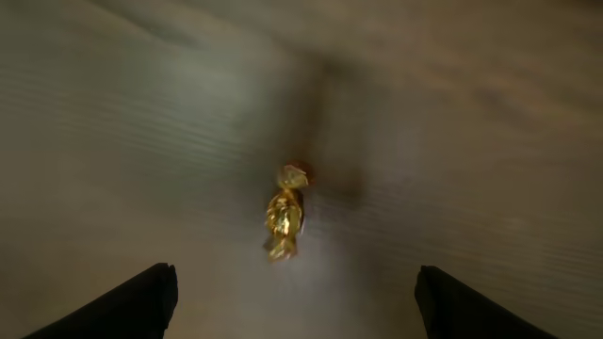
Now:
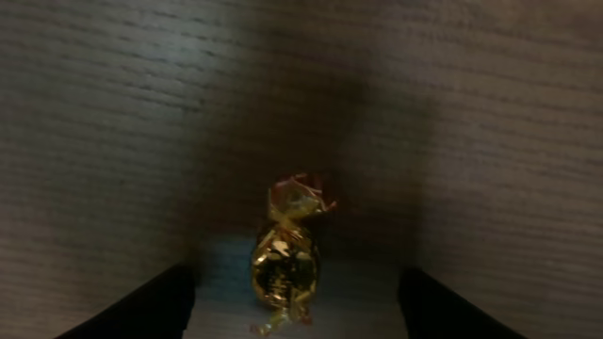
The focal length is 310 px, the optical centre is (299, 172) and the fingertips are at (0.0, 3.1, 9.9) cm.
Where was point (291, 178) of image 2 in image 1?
[290, 164]
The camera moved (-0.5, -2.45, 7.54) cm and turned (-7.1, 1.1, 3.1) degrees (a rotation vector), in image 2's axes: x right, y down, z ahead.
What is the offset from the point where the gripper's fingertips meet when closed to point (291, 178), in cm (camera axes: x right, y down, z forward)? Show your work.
Same point in image 1: (290, 164)
Lens distortion: small
Without the rotation = (290, 164) rotated by (7.1, -1.1, -3.1) degrees = (282, 126)
Parallax in y = 126 − 178 = -52 px
Pixels from centre = 126 − 172 = -46 px
Depth = (focal length × move down − pixels from centre × move ahead) ÷ parallax = (310 × (-2.45) − (-46) × 7.54) ÷ (-52) = (-759.5 − (-346.84)) ÷ (-52) = -412.66 ÷ (-52) = 7.9 cm
Right of the camera = (x − centre x) × depth ÷ focal length = (291 − 299) × 7.9 ÷ 310 = -0.2 cm
Down from the camera = (y − centre y) × depth ÷ focal length = (178 − 172) × 7.9 ÷ 310 = 0.2 cm
Offset = (right, down, depth) − fingertips = (-0.2, 0.2, 7.9) − (0.0, 3.1, 9.9) = (-0.2, -2.9, -2.0) cm
Is that point where the fingertips would close? no
